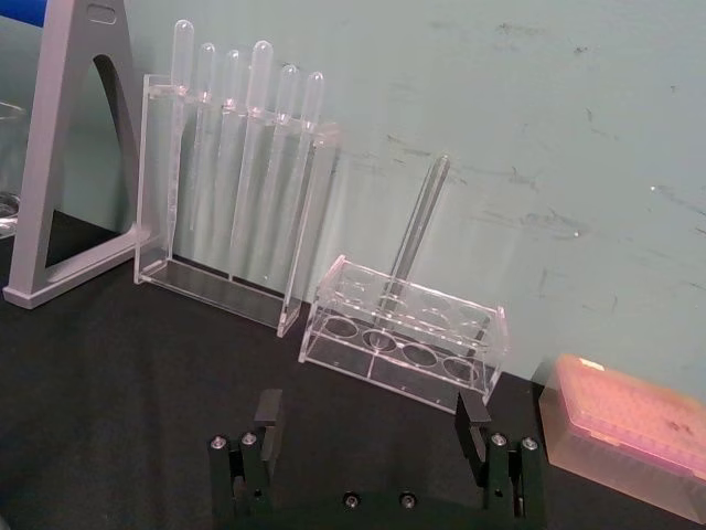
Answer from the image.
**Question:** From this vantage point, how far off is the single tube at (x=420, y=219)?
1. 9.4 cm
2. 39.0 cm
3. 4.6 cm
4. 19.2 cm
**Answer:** 2. 39.0 cm

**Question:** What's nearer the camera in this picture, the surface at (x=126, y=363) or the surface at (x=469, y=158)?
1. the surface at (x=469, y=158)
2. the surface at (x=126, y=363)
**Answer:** 2. the surface at (x=126, y=363)

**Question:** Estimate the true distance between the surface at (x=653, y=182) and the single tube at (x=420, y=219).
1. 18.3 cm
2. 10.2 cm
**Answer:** 1. 18.3 cm

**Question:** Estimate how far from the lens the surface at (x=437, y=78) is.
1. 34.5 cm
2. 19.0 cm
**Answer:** 1. 34.5 cm

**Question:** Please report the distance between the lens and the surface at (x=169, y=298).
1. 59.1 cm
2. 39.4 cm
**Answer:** 2. 39.4 cm

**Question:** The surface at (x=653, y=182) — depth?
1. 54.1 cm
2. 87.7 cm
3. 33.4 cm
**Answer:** 3. 33.4 cm

